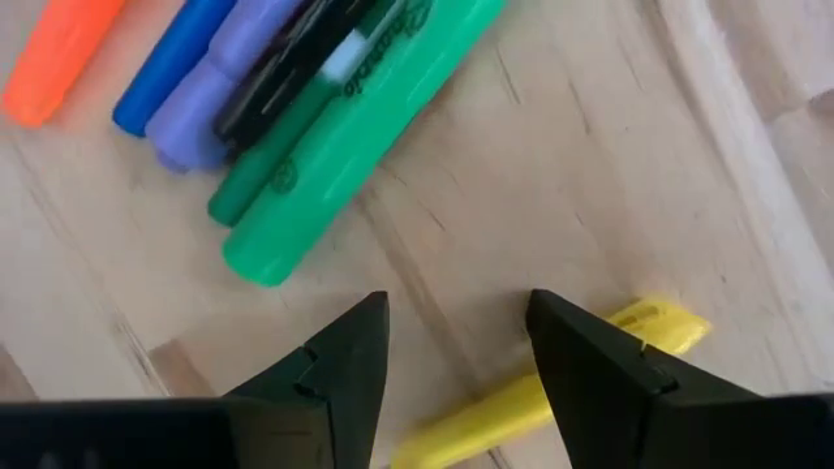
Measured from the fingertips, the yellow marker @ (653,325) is 2in away.
